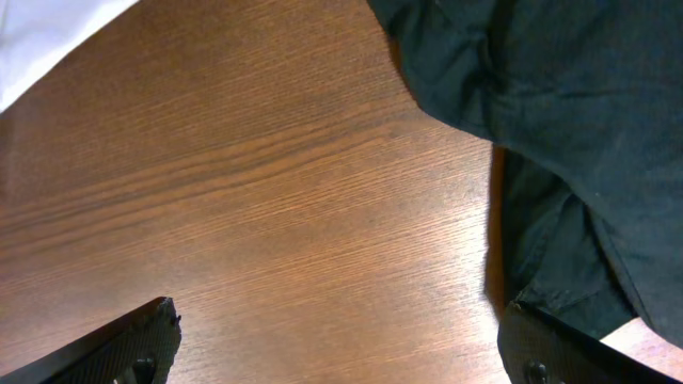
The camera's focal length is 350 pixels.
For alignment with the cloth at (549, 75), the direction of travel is right.
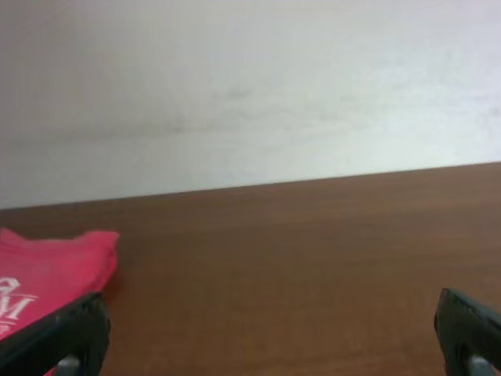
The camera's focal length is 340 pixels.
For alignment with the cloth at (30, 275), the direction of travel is left.
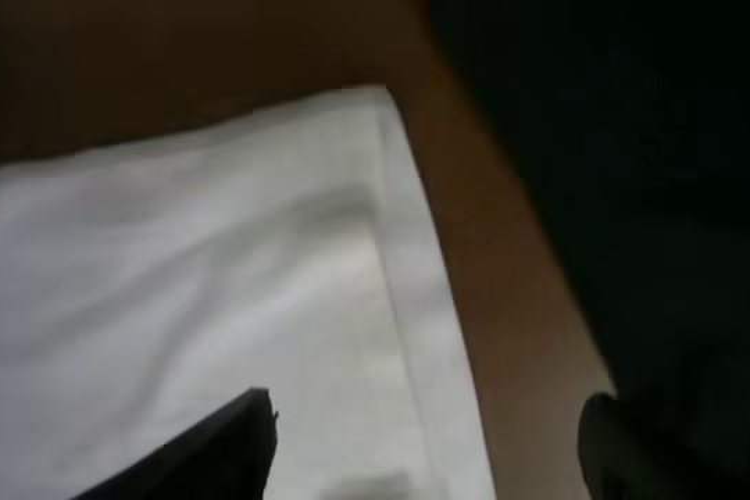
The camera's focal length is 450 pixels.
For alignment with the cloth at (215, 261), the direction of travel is left.
